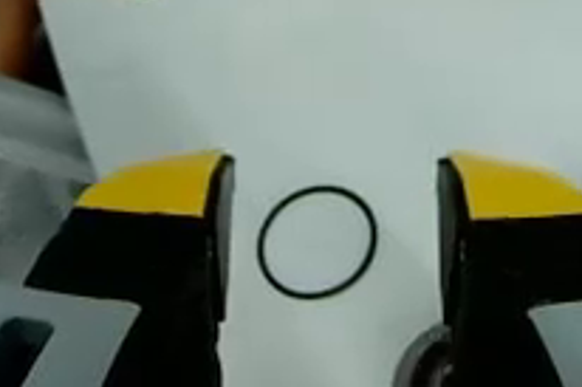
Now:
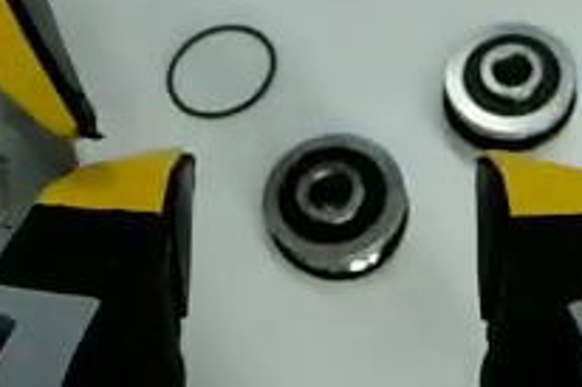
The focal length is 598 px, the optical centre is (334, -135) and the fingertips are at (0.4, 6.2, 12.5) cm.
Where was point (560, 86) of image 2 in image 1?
out of view
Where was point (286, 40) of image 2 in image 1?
[385, 202]
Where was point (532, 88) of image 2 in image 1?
out of view
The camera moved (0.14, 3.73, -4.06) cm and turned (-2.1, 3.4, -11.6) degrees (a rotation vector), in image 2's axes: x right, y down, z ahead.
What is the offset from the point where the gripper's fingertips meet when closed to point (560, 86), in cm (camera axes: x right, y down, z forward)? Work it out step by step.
Same point in image 1: out of view, so can't triangulate
Depth: about 16.4 cm
Right of the camera: about 6.9 cm
Down from the camera: about 6.7 cm
Offset = (right, down, depth) - fingertips = (6.9, 6.7, 16.4) - (0.4, 6.2, 12.5) = (6.5, 0.5, 3.9) cm
Would closing now pinch that exact spot? no
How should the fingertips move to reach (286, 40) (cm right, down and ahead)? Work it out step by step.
Same point in image 1: (385, 202)
Lens distortion: too large to triangulate
Depth: about 22.3 cm
Right of the camera: about -1.9 cm
Down from the camera: about 6.8 cm
Offset = (right, down, depth) - fingertips = (-1.9, 6.8, 22.3) - (0.4, 6.2, 12.5) = (-2.3, 0.6, 9.8) cm
Would closing now pinch that exact spot? no
